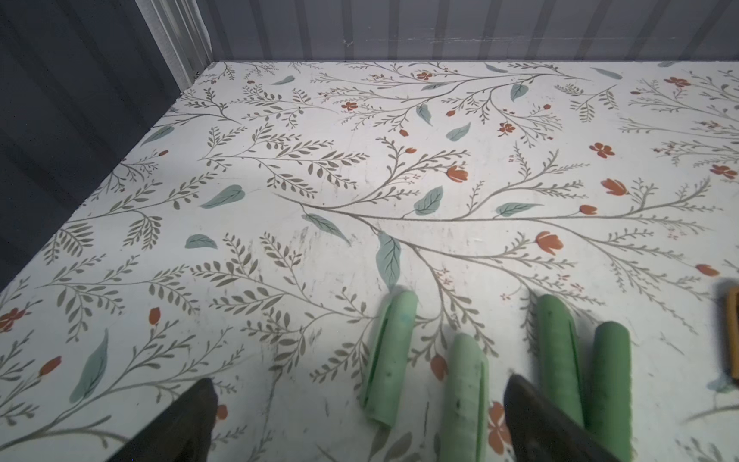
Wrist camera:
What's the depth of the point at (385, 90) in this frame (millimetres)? 293 mm
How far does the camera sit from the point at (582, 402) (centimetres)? 12.6 cm
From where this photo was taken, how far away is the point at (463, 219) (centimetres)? 19.3 cm
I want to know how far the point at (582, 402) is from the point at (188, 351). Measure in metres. 0.183 m
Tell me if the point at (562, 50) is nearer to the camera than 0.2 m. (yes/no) no
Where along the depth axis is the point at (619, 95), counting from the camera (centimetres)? 27.4 cm
